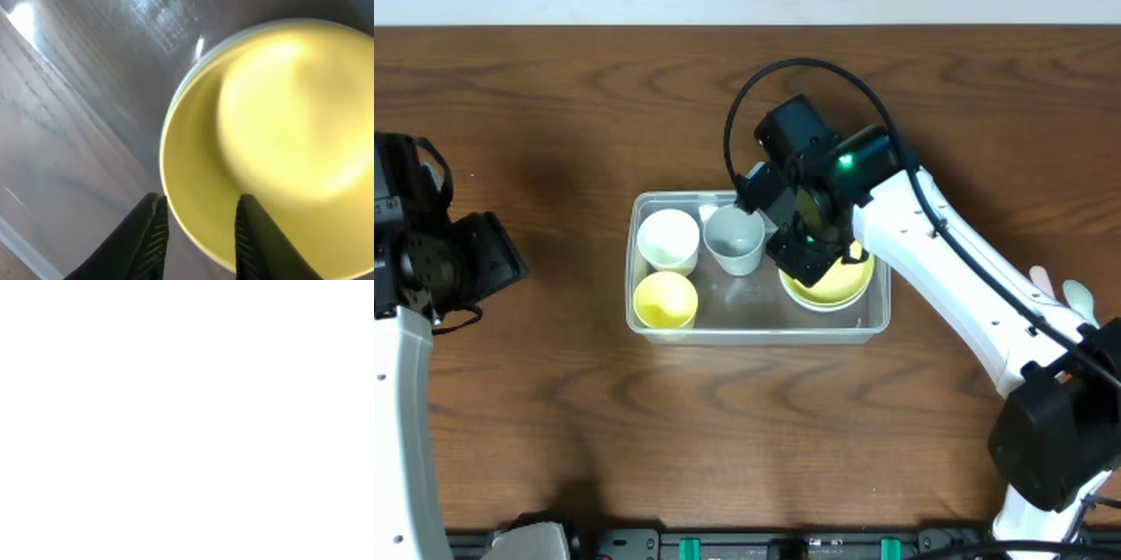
**Question:** How far forward along the approach axis does the yellow bowl located at x=309, y=152 sit relative to the gripper's fingertips? Answer in centimetres.
**Answer:** 10.6 centimeters.

**Question:** What's the sideways correction so the jaws line up with the yellow bowl located at x=309, y=152? Answer in centimetres.
**Answer:** Right: 6.4 centimeters.

